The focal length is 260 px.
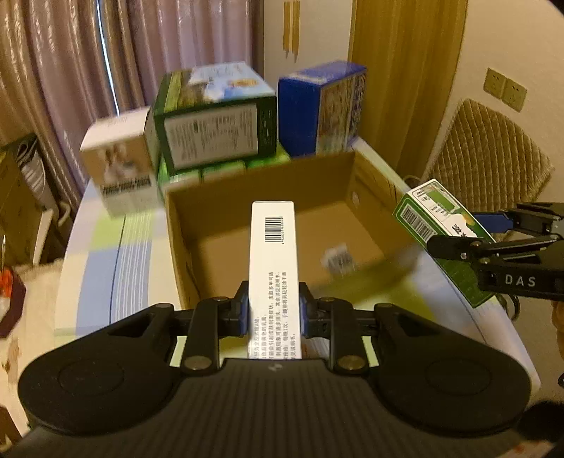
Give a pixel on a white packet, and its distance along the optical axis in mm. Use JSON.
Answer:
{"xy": [272, 246], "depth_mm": 142}

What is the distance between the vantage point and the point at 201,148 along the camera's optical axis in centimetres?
41.9

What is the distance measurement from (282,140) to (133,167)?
31.0cm

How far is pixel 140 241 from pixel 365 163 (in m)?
0.44

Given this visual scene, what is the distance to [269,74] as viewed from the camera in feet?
3.95

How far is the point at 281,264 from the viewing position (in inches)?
5.36

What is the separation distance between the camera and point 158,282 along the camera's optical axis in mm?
403

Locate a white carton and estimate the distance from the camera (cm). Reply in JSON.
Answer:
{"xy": [117, 159], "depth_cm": 40.6}

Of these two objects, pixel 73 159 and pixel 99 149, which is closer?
pixel 99 149

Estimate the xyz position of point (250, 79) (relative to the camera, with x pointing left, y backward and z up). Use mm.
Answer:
(47, -444, 273)

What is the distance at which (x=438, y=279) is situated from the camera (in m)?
0.41

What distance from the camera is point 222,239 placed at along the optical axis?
46.3 centimetres

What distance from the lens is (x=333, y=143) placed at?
58.1cm

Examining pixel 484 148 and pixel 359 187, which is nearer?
pixel 359 187

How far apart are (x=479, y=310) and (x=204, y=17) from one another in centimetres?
152.5

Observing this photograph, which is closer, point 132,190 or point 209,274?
point 209,274

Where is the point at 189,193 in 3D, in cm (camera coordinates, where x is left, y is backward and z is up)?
(12.8, -37.7, 4.5)

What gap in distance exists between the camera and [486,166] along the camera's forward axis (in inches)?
25.91

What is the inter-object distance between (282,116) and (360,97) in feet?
0.85
